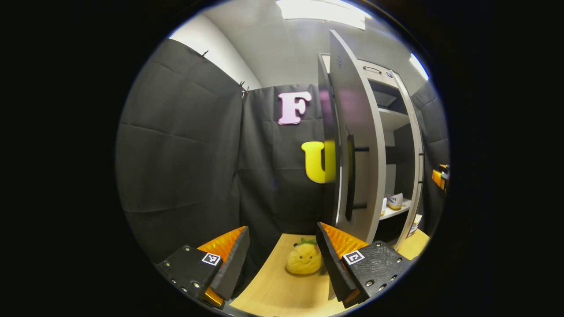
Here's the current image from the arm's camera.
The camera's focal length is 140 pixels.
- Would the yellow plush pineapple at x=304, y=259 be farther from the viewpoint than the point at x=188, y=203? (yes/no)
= no
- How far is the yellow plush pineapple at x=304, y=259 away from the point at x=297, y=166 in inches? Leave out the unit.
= 31
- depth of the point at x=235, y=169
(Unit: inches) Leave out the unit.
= 50
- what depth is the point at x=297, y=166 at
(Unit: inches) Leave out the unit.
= 44
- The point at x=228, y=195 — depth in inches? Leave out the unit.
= 44
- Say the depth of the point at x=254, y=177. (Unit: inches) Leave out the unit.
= 48
